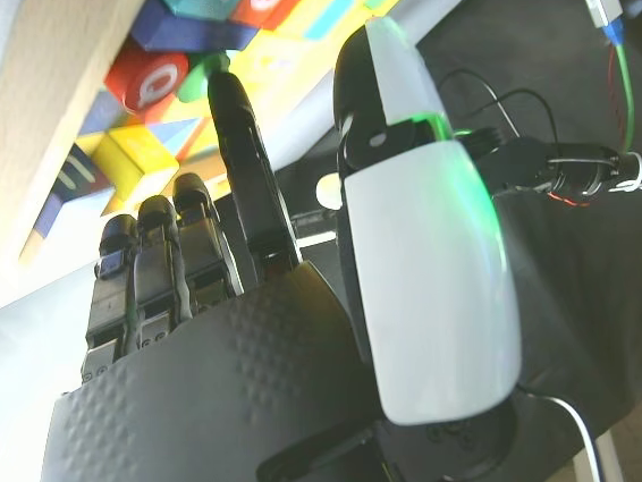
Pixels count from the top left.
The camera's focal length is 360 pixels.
Between the spot at (136, 90) and the spot at (119, 157), how much farther out is the latter in meters?
0.050m
Estimate the true distance between the spot at (140, 103) and the spot at (119, 157). (Unit: meters)
0.054m
What is the distance between the camera and the spot at (238, 40) in meters?
0.149m
is the spot at (140, 103) further away than 0.2m from cam
Answer yes or no.
No
How far from the camera would you say the spot at (125, 112) is in meters?
0.174m
